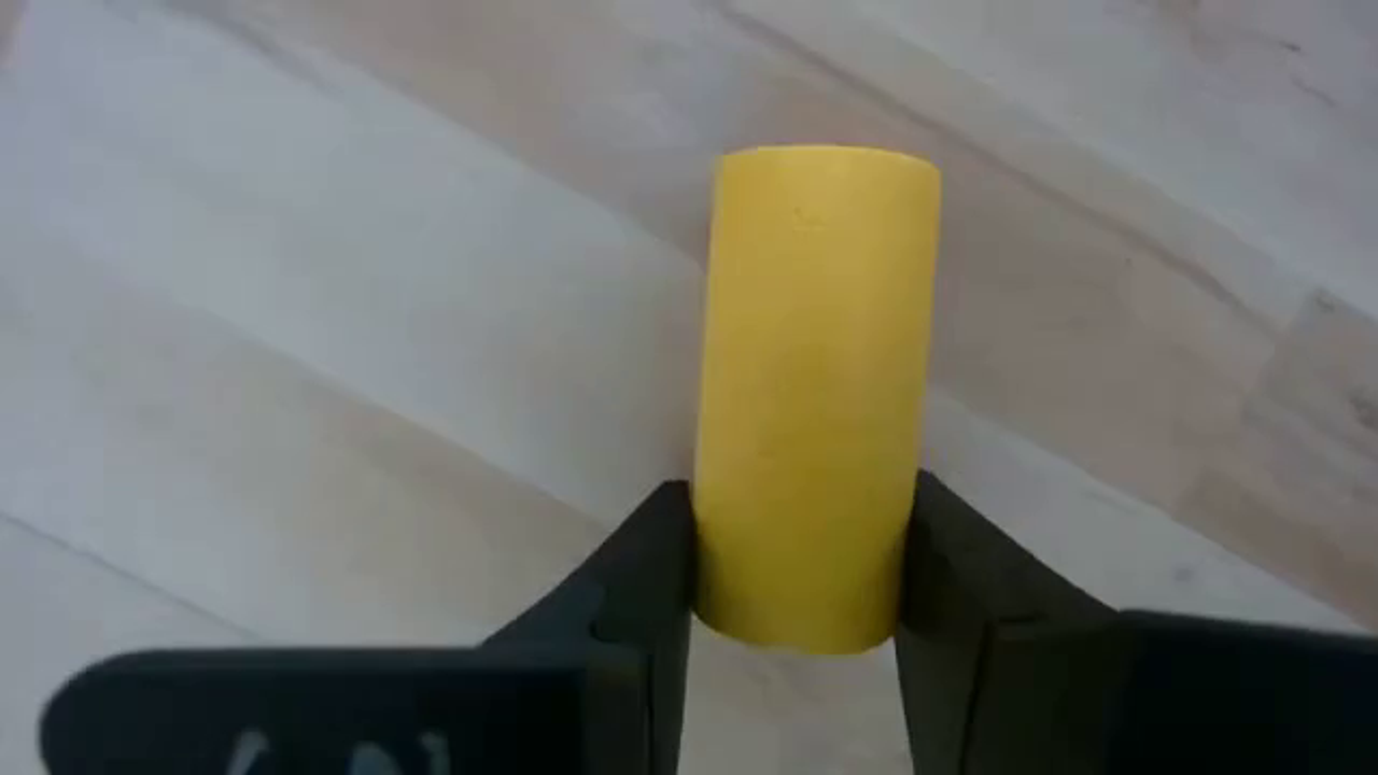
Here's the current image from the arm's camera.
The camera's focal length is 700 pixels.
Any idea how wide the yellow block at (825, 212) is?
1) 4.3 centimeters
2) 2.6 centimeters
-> 2
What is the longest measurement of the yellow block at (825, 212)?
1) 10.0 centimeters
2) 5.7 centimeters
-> 2
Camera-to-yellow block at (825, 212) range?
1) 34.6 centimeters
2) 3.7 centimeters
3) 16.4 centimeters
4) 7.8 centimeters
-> 4
